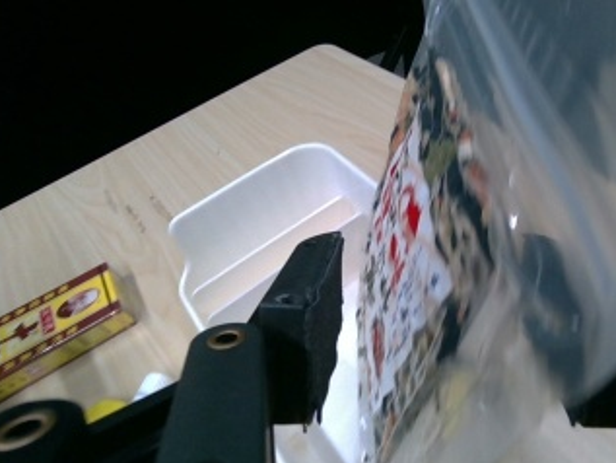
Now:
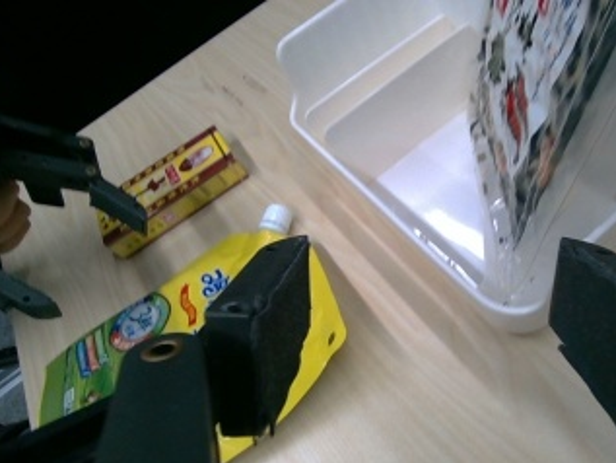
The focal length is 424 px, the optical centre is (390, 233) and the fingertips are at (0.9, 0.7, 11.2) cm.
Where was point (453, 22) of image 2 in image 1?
[352, 205]
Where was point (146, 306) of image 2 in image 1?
out of view
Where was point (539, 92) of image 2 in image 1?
[389, 360]
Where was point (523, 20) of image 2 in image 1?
[383, 280]
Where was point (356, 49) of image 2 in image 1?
[257, 220]
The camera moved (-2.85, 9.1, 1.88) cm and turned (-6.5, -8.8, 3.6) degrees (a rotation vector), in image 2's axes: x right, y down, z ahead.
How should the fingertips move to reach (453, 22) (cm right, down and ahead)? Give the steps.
Same point in image 1: (352, 205)
Lens distortion: small
Without the rotation = (352, 205) rotated by (6.5, 8.8, -3.6) degrees = (414, 157)
Shift in y = 157 - 22 = 135 px
Pixels from centre = 157 - 233 = -76 px
Depth = (focal length * move down - pixels from centre * move ahead) / shift = (424 * 9.1 - (-76) * 1.88) / 135 = (3858.4 - (-142.88)) / 135 = 4001.28 / 135 = 29.6 cm
Right of the camera = (x - centre x) * depth / focal length = (453 - 390) * 29.6 / 424 = 4.4 cm
Down from the camera = (y - centre y) * depth / focal length = (22 - 233) * 29.6 / 424 = -14.7 cm
From the fingertips = (right, down, depth) - fingertips = (4.4, -14.7, 29.6) - (0.9, 0.7, 11.2) = (3.5, -15.4, 18.4) cm
Between the fingers? no
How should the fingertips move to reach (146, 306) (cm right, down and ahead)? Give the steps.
Same point in image 1: out of view, so can't triangulate
Estimated depth ≈ 28.6 cm
Right of the camera ≈ -16.6 cm
Down from the camera ≈ 5.0 cm
From the fingertips = (right, down, depth) - fingertips = (-16.6, 5.0, 28.6) - (0.9, 0.7, 11.2) = (-17.5, 4.3, 17.4) cm
Between the fingers? no
